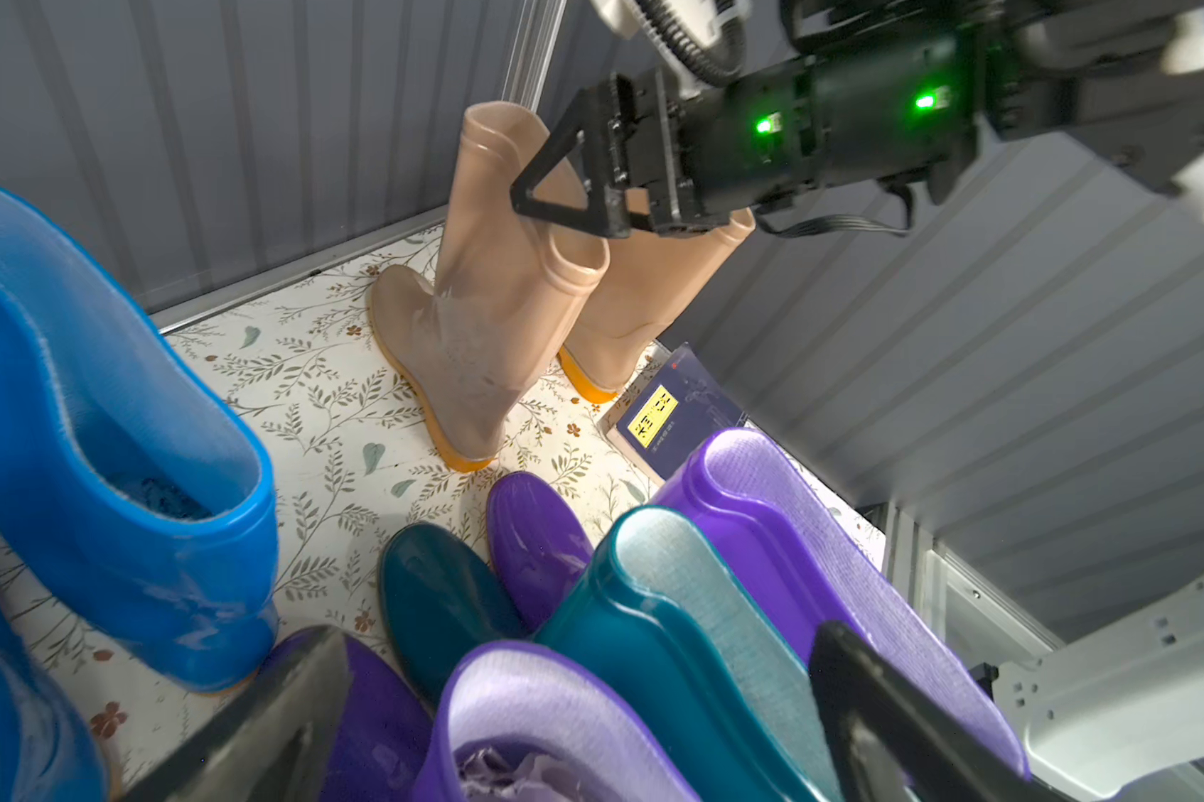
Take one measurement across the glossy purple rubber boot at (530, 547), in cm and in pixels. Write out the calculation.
Physical span ≈ 8.2 cm
Edges: (494, 567), (577, 521)
Span in the image = √((577 - 494)² + (567 - 521)²) = 95 px
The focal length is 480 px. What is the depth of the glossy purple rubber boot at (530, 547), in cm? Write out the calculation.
Depth = focal length · physical span / span in the image = 480 · 8.2 / 95 = 41.4 cm
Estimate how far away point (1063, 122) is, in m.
0.158
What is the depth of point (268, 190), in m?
0.476
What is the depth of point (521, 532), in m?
0.398
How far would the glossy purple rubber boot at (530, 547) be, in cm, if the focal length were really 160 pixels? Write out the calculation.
Depth = focal length · physical span / span in the image = 160 · 8.2 / 95 = 13.8 cm
